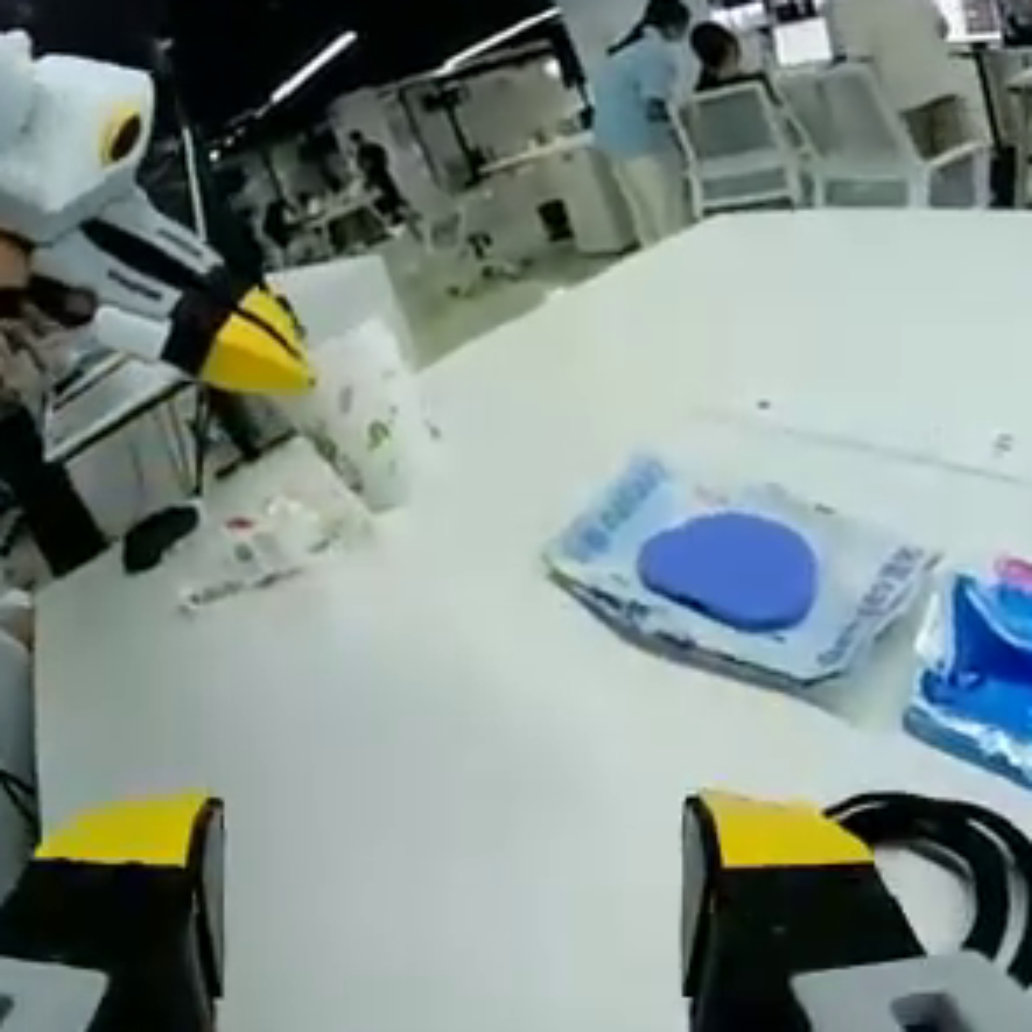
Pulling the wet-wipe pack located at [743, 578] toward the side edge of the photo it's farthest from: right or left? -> left
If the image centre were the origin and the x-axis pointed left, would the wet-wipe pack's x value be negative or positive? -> negative
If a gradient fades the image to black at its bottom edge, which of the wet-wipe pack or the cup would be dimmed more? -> the wet-wipe pack
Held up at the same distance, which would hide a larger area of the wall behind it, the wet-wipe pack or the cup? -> the wet-wipe pack
